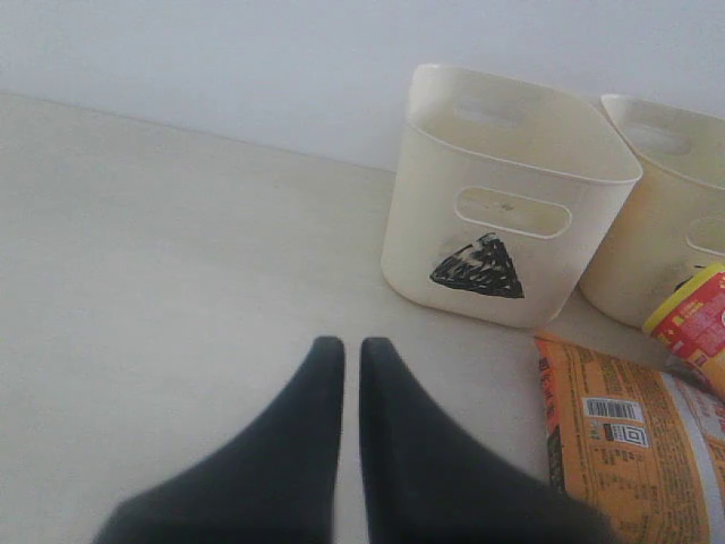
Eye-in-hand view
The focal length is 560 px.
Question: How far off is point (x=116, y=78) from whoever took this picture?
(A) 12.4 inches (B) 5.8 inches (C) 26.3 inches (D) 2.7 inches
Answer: C

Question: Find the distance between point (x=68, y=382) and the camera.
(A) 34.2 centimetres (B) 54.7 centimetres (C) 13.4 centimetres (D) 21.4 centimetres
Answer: A

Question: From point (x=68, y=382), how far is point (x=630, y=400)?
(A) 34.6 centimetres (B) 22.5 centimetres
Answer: A

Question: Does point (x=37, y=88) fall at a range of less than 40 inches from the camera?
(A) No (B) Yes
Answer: B

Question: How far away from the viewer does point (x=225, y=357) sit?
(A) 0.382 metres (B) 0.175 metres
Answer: A

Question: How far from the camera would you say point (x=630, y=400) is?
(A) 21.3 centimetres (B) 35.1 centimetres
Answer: B

